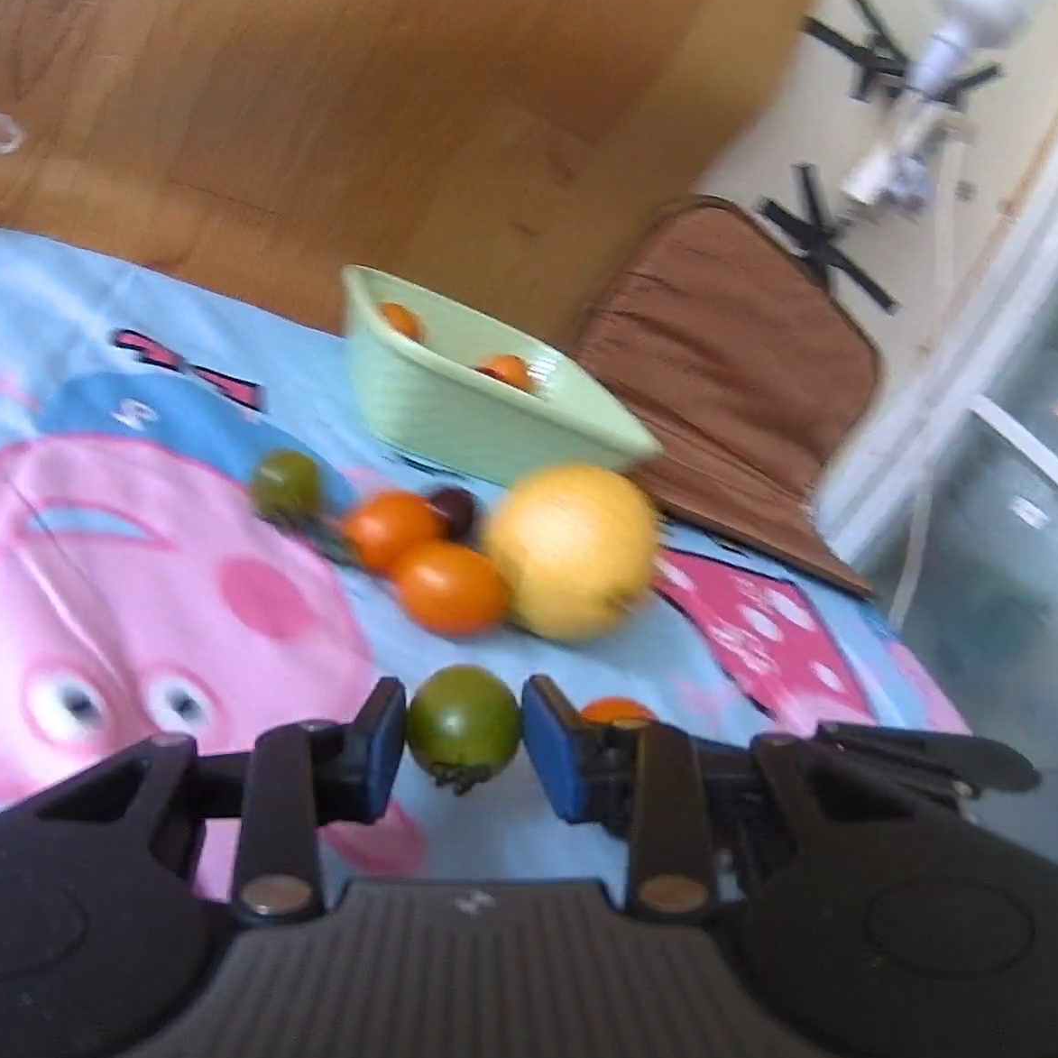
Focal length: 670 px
Question: With the camera held level facing north, which way from centre lies the cartoon-print blue cloth located at 5,421, west or east? Return JSON.
Answer: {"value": "west"}

Question: If you ran np.fliplr on the photo, which side would the cartoon-print blue cloth located at 5,421 appear on, left or right? Return JSON.
Answer: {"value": "right"}

Question: If the image were rotated by four quarter turns, would the brown cushion located at 738,387 sit on the right or left? Return JSON.
Answer: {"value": "right"}

Question: If the photo were rotated 360 degrees, which side would the brown cushion located at 738,387 end up on, right or left? Return JSON.
Answer: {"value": "right"}

